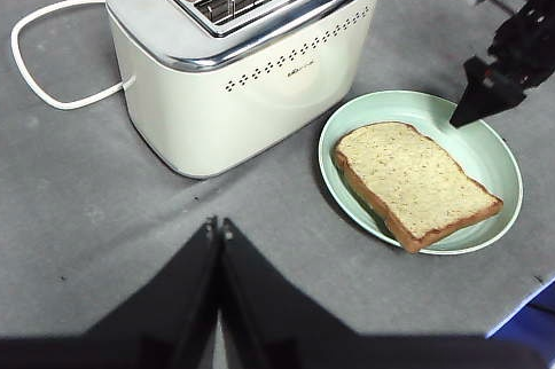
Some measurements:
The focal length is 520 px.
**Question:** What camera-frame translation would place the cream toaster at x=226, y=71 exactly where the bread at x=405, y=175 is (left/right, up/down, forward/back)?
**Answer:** 17.6cm right, then 9.1cm down, then 9.4cm forward

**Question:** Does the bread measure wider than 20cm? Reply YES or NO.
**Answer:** NO

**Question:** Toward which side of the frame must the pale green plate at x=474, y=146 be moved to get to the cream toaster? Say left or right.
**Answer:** left

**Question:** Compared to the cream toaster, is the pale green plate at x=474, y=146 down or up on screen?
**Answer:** down

